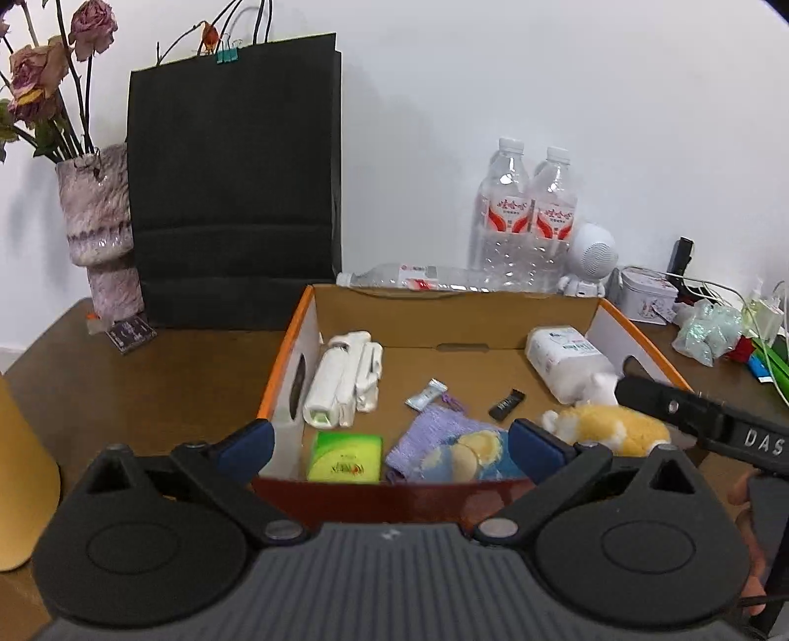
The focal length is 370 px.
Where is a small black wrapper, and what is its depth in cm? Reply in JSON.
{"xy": [507, 405], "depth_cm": 31.6}
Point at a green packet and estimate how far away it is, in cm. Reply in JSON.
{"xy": [345, 456], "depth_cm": 24.0}
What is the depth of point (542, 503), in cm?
6.5
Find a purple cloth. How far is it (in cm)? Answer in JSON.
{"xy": [434, 439], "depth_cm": 25.4}
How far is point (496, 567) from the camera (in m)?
0.05
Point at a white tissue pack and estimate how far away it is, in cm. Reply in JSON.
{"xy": [567, 360], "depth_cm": 31.6}
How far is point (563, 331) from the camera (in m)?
0.36
